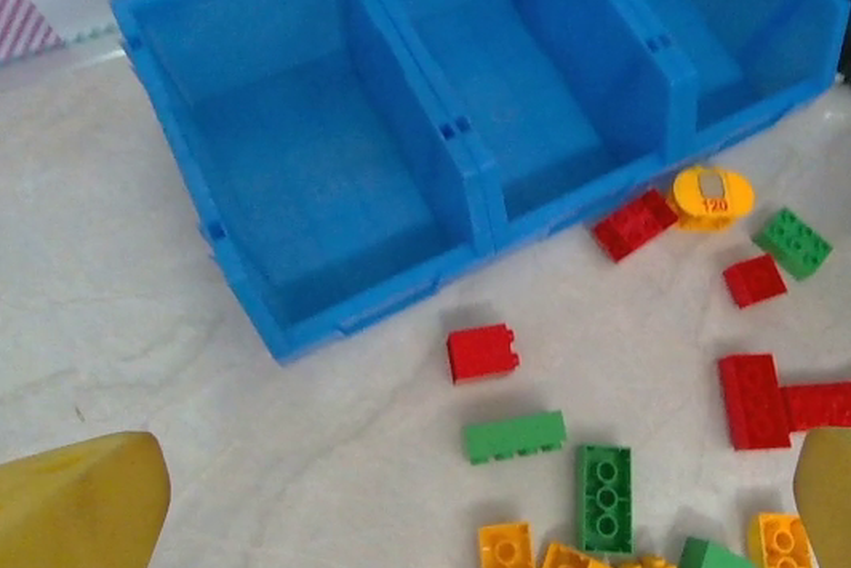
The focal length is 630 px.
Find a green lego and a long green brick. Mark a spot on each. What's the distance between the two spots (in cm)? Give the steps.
Green lego: at (605, 464), depth: about 40.6 cm
Long green brick: at (538, 432), depth: about 39.5 cm
Difference in the image plane: about 5.1 cm
Depth difference = 40.6 - 39.5 = 1.1 cm
Distance = sqrt(difference in the image plane^2 + depth difference^2) = sqrt(5.1^2 + 1.1^2) = 5.2 cm
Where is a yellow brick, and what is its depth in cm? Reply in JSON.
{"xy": [506, 544], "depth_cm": 38.3}
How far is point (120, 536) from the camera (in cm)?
8.2
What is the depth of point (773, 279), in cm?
45.8
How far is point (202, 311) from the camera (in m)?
0.431
